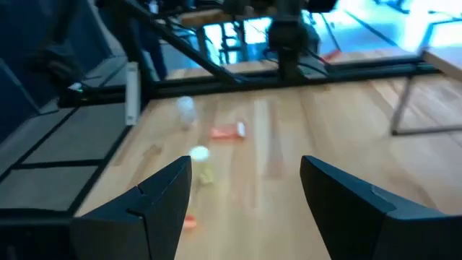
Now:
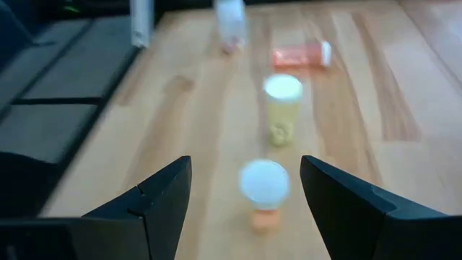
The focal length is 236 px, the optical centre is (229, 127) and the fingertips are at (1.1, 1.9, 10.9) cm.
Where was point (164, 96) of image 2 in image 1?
[143, 158]
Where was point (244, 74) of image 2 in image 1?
[194, 142]
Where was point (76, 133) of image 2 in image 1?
[84, 187]
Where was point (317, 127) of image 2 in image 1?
[230, 173]
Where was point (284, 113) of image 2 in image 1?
[211, 166]
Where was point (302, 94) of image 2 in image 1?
[226, 154]
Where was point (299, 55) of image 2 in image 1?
[228, 130]
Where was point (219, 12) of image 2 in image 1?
[179, 105]
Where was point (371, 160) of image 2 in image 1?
[254, 191]
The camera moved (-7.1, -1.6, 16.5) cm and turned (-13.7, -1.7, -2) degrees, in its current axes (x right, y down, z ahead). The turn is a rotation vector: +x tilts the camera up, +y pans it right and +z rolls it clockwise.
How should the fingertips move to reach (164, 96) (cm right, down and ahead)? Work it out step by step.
In image 1: (143, 158)
Lens distortion: small, but there's too little parallax to triangulate reliably
Depth ~ 27.4 cm
Right of the camera = (x - centre x) * depth / focal length = (164 - 229) * 27.4 / 236 = -7.5 cm
Down from the camera = (y - centre y) * depth / focal length = (96 - 127) * 27.4 / 236 = -3.6 cm
Offset = (right, down, depth) - fingertips = (-7.5, -3.6, 27.4) - (1.1, 1.9, 10.9) = (-8.6, -5.5, 16.5) cm
If I closed now, would that point be between the fingertips? no
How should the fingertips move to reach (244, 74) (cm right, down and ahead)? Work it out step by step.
In image 1: (194, 142)
Lens distortion: small
With the camera's turn undone = (194, 142) rotated by (13.7, 1.7, 2) degrees = (201, 84)
Disparity in x = 201 - 244 = -43 px
Pixels from centre = 201 - 229 = -28 px
Depth = (focal length * move right - pixels from centre * move ahead) / disparity = (236 * (-7.1) - (-28) * 16.5) / (-43) = (-1675.6 - (-462)) / (-43) = -1213.6 / (-43) = 28.2 cm
Right of the camera = (x - centre x) * depth / focal length = (244 - 229) * 28.2 / 236 = 1.8 cm
Down from the camera = (y - centre y) * depth / focal length = (74 - 127) * 28.2 / 236 = -6.3 cm
Offset = (right, down, depth) - fingertips = (1.8, -6.3, 28.2) - (1.1, 1.9, 10.9) = (0.7, -8.2, 17.3) cm
If I closed now, would that point be between the fingertips? no
